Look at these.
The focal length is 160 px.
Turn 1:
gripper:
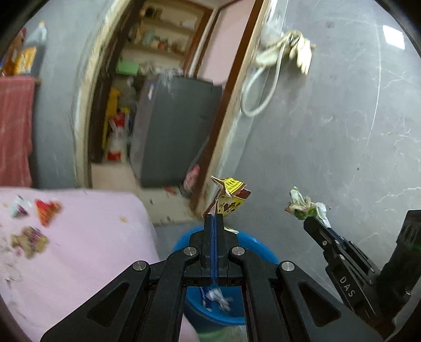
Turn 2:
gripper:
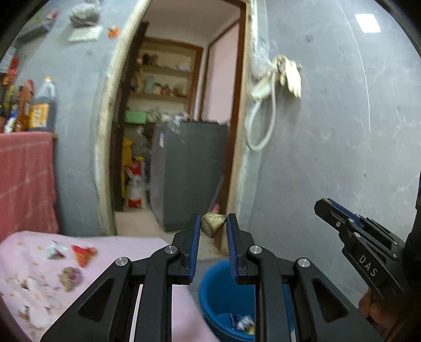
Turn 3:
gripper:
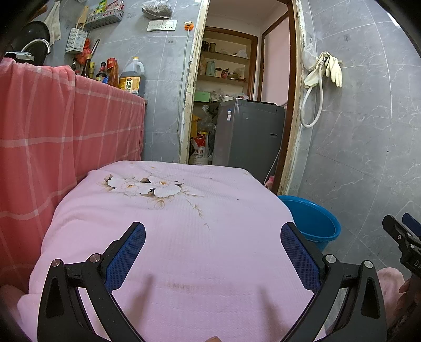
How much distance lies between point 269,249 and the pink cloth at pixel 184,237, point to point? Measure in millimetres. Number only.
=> 112
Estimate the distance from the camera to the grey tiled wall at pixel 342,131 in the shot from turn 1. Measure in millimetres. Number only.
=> 444
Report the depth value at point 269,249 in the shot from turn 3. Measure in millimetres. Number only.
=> 188
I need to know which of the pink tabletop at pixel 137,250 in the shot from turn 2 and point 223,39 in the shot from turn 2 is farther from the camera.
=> point 223,39 in the shot from turn 2
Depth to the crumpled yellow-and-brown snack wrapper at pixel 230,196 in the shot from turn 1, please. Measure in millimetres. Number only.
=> 137
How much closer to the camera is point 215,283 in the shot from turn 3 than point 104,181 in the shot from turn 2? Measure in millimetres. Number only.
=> 472
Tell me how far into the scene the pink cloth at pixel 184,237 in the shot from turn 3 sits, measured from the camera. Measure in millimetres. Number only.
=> 192
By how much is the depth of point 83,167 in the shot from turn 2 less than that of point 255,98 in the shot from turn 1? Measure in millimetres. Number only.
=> 245
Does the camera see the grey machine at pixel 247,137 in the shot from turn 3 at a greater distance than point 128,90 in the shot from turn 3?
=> yes
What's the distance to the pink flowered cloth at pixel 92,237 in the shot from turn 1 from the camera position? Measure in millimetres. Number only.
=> 168
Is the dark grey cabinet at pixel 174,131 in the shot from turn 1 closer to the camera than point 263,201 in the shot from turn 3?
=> no
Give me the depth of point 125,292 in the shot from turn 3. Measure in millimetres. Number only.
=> 105
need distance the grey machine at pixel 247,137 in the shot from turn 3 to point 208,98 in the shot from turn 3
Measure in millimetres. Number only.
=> 890
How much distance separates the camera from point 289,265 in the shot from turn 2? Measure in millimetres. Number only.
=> 69
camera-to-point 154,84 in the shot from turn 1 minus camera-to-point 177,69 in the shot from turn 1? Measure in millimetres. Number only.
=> -713
